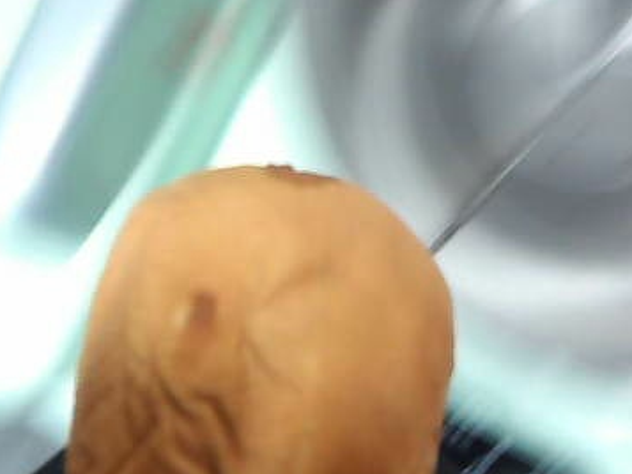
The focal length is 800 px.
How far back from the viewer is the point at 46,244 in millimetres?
210

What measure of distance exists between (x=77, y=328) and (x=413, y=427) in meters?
0.16

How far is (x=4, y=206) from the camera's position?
0.611 feet

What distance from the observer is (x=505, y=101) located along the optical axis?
0.24m

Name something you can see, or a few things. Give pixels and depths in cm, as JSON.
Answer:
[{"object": "steamer", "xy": [572, 105], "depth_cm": 23.5}, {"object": "potato", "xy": [259, 439], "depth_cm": 8.2}]

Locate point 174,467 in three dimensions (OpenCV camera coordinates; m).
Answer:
(-0.015, 0.024, 0.082)

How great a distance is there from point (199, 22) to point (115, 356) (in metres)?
0.15

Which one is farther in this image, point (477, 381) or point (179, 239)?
point (477, 381)

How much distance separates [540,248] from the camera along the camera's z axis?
234 millimetres

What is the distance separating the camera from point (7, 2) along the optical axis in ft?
0.71

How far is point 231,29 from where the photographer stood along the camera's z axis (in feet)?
0.75

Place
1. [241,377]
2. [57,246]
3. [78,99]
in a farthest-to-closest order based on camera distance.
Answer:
1. [57,246]
2. [78,99]
3. [241,377]

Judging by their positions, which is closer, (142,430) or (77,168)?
(142,430)

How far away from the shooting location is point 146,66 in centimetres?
21.1

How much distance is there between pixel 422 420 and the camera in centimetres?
9.0

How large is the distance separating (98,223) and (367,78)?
8.9 centimetres

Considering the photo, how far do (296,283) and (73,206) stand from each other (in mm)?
140

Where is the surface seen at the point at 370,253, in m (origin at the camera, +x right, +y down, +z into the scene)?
(0.006, 0.002, 0.093)
